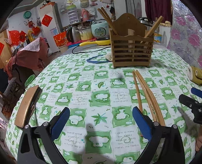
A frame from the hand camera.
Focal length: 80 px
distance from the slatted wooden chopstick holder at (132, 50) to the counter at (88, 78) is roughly 0.17 metres
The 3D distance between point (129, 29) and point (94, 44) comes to 0.43 metres.
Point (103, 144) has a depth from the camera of 0.10 metres.
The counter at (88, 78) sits 0.24 metres from the camera.
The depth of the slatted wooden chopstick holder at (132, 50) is 0.22 metres.
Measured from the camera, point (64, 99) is 0.19 metres away.
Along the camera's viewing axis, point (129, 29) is 0.20 metres out.
